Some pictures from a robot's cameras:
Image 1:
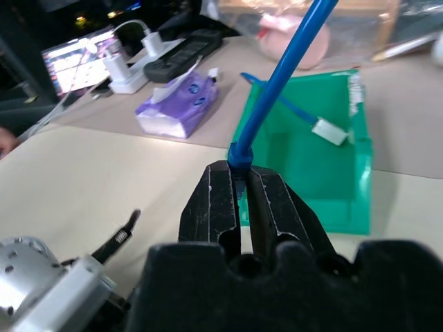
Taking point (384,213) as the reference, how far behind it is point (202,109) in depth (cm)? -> 20.5
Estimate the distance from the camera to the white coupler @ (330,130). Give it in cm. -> 29.7
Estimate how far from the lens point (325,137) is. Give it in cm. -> 30.2
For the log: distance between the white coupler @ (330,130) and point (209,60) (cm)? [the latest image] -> 44.0
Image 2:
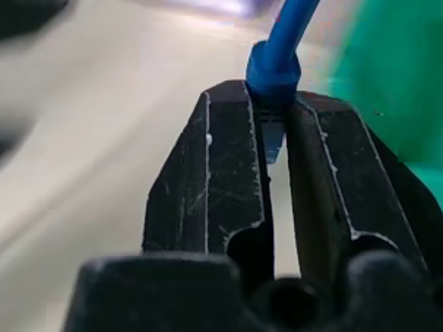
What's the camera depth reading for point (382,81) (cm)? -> 28.8
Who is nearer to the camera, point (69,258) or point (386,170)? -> point (386,170)
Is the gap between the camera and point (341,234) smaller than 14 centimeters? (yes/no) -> Yes
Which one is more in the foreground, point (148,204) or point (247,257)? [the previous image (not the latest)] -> point (247,257)
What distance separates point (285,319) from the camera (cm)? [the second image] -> 6.6
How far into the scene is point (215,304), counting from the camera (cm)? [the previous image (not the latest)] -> 4.8
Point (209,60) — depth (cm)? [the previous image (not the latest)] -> 65.6
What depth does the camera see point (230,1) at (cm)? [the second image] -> 43.0
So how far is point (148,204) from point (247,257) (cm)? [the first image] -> 30.7
